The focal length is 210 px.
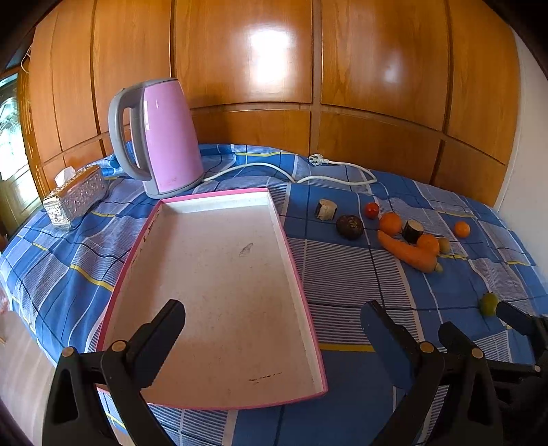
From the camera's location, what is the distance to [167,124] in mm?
307

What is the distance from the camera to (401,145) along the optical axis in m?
0.45

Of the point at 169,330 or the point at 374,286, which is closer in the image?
the point at 169,330

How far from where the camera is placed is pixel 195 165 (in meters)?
0.39

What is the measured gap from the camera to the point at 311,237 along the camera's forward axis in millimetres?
290

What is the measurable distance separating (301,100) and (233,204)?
0.33 metres

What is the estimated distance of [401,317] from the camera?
182 millimetres

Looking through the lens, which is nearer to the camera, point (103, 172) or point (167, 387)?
point (167, 387)

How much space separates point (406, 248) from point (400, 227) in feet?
0.16

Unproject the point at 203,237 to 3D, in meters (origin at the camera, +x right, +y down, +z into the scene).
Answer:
(-0.094, -0.002, 0.279)

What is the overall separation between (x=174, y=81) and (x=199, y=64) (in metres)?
0.19

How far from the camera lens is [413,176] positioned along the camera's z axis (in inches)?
19.47

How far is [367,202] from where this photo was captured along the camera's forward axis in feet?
1.18

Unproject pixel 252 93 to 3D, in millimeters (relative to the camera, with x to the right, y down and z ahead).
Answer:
(-50, -362, 435)

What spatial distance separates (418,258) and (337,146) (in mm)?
373

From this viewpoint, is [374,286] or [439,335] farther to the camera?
[374,286]

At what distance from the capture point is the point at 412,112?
386 millimetres

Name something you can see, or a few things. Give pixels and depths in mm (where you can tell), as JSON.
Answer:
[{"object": "pink-rimmed white tray", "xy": [274, 210], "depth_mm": 276}, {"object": "silver tissue box", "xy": [74, 197]}, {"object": "pink kettle", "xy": [165, 136], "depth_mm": 315}]
